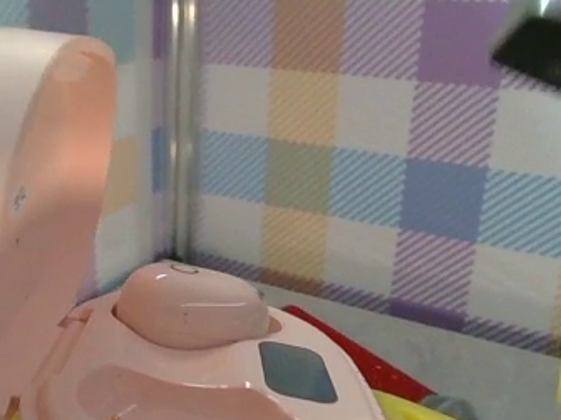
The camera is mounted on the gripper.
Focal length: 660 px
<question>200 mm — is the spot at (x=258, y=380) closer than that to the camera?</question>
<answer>Yep</answer>
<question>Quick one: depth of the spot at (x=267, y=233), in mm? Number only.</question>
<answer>880</answer>
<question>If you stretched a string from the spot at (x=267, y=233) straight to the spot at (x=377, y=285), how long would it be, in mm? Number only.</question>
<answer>156</answer>
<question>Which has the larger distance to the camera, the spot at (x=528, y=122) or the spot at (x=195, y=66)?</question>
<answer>spot at (x=195, y=66)</answer>
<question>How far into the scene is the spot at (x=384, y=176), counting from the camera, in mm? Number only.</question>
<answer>799</answer>
